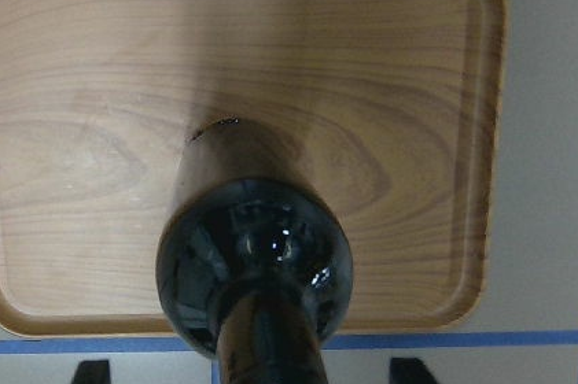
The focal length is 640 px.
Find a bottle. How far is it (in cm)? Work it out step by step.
Location: (254, 274)
Edges: (162, 303), (346, 303)
Size in pixels = 346 - 162 = 184 px
True size: about 6.3 cm
Depth = focal length * true size / size in pixels = 640 * 6.3 / 184 = 21.9 cm
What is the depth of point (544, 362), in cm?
41.3
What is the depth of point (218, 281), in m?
0.204
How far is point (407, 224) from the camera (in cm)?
38.9
